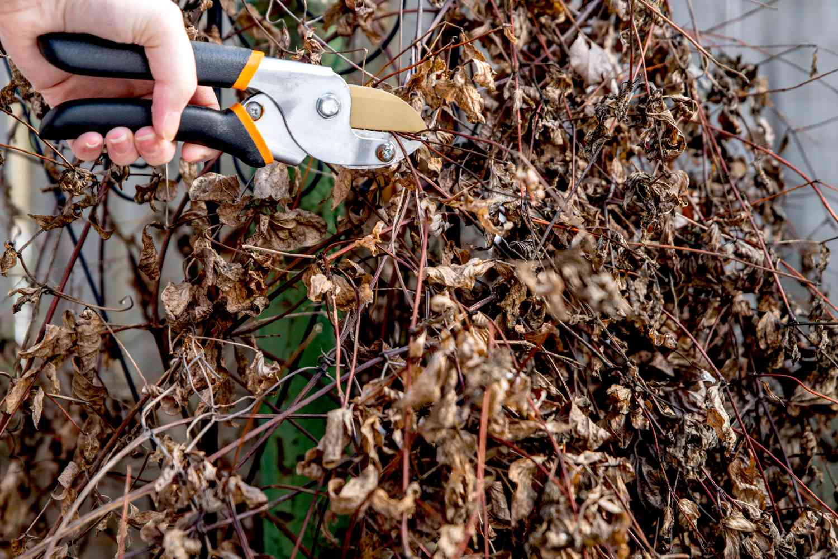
depth at the pruning shears at (x=252, y=123)	0.47m
the point at (x=285, y=442) depth (from camera)	0.60m
d(the curled dry leaf at (x=459, y=273), the metal blade at (x=382, y=112))	0.10m
the black rubber handle at (x=141, y=115) z distance from camera	0.45m
depth of the curled dry leaf at (x=459, y=273)	0.44m
nearer of the point at (x=491, y=422) and the point at (x=395, y=166)	the point at (x=491, y=422)
